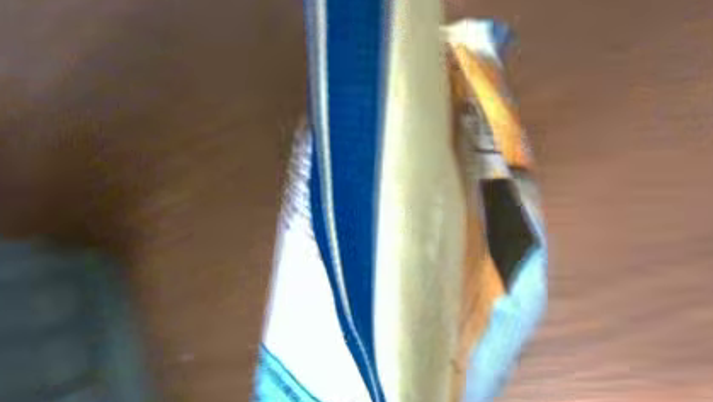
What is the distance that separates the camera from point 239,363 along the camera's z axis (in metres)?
0.334

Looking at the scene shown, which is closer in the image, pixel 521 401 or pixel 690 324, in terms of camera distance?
pixel 690 324

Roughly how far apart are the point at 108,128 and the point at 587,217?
329 millimetres

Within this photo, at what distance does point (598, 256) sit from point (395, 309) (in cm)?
15.1

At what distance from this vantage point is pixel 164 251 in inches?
14.64

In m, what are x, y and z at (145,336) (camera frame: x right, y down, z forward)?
(-0.144, 0.094, 0.390)

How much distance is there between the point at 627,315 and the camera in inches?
7.85

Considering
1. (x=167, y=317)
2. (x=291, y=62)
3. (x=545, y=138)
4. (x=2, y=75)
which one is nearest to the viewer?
(x=545, y=138)

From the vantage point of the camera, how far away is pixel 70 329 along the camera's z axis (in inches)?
14.71

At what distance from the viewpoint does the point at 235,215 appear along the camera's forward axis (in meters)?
0.328

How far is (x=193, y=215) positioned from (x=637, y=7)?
0.876 feet

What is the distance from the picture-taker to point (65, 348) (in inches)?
14.39

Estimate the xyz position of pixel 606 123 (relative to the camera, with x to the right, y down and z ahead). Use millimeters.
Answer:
(95, -29, 202)

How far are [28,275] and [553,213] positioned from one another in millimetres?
326

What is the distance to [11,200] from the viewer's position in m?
0.496

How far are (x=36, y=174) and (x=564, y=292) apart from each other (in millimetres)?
424

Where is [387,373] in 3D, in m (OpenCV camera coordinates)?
(0.005, 0.025, 0.080)

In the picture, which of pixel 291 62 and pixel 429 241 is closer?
pixel 429 241

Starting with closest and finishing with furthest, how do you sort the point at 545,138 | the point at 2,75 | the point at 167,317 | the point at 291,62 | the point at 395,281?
the point at 395,281 < the point at 545,138 < the point at 291,62 < the point at 167,317 < the point at 2,75

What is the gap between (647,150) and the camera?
19.4 cm

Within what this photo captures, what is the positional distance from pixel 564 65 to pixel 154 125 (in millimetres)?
262

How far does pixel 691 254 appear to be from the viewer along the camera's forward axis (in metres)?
0.185

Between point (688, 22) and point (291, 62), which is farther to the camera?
point (291, 62)
